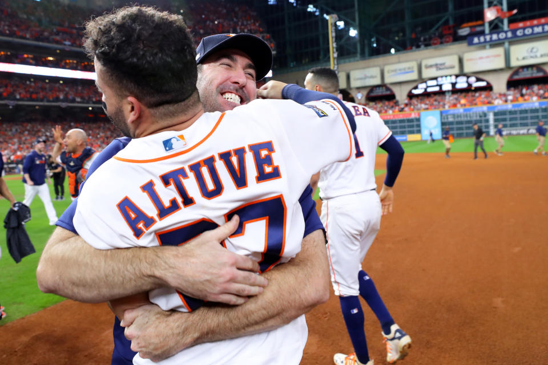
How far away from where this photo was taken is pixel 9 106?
3284 cm

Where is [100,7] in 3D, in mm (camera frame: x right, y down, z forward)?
(-18950, -19074, 38562)

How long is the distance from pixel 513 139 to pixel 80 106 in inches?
1533

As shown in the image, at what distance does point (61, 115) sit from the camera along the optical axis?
1501 inches

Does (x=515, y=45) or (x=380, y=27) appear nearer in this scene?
(x=515, y=45)

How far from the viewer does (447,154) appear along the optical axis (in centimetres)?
1992

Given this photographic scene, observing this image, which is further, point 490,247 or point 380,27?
point 380,27

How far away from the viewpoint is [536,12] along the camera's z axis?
37.4 meters

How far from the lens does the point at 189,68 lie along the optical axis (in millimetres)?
1229

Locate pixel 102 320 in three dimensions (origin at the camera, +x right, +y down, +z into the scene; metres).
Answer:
(-2.12, 1.71, 4.38)

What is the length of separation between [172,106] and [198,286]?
611 mm

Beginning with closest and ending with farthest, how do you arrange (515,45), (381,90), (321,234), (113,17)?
(113,17) → (321,234) → (515,45) → (381,90)

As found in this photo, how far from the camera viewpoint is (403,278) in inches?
203

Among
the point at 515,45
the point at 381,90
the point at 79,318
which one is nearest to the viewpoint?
the point at 79,318

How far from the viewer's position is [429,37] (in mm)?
43062

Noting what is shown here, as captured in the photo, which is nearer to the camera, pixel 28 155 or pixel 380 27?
pixel 28 155

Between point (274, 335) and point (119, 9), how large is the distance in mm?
1272

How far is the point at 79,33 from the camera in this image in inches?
1474

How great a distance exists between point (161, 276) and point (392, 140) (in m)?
3.25

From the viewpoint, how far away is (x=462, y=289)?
4.69 metres

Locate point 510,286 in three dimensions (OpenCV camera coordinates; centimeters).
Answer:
(310, 137, 465)

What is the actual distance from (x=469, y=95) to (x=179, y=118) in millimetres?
43631

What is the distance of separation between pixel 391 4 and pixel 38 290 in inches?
1953
